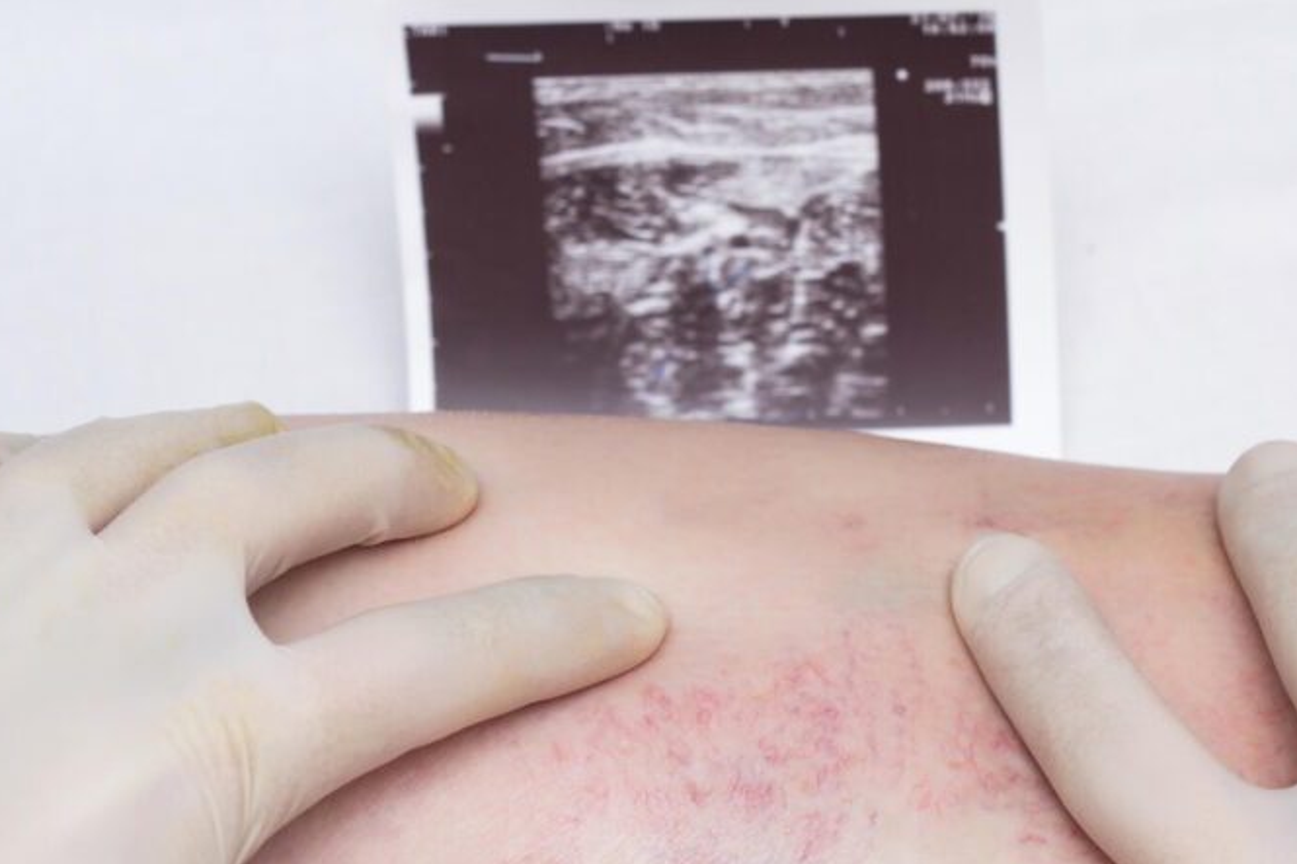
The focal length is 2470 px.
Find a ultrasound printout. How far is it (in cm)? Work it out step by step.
Position in the image: (716, 217)
Endpoints: (424, 197), (1005, 235)
Size in the image = √((1005 - 424)² + (235 - 197)²) = 582 px
Physical size ≈ 9.6 cm
Distance = focal length × physical size / size in the image = 2470 × 9.6 / 582 = 40.7 cm
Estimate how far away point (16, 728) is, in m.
0.240
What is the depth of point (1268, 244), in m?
0.435
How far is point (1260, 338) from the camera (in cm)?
42.6
